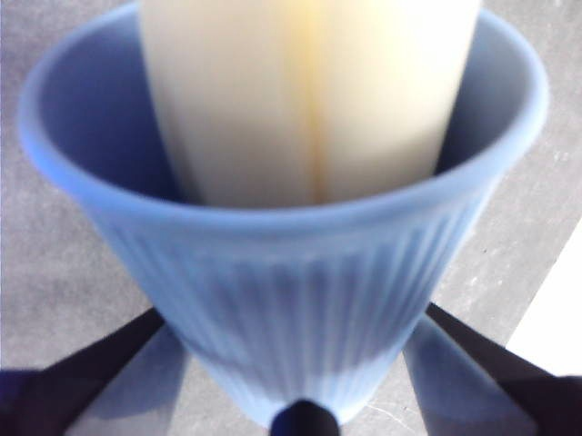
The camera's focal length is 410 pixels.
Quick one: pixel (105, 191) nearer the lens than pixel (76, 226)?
Yep

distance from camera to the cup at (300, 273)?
~6.3 centimeters

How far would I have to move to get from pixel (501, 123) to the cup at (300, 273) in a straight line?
~5.1 centimeters

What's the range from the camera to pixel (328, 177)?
~9.9 centimeters

